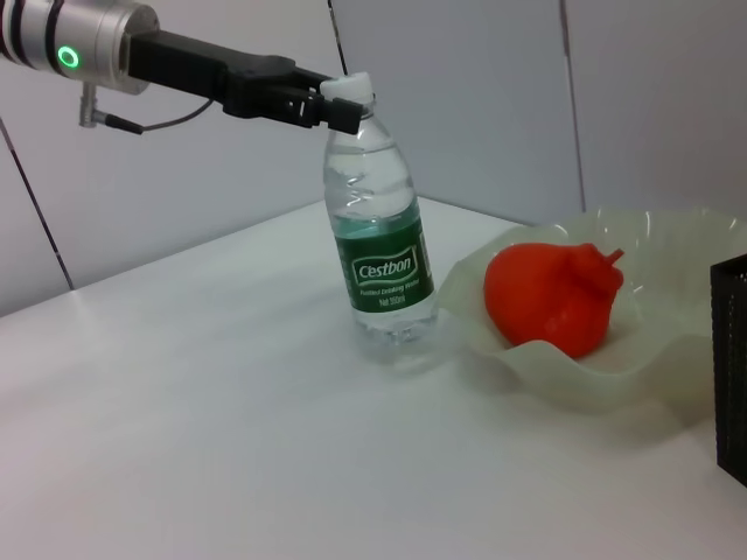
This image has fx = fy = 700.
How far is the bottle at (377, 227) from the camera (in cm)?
48.6
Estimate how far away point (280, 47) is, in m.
0.86
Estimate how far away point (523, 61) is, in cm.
61.5
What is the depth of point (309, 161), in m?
0.93
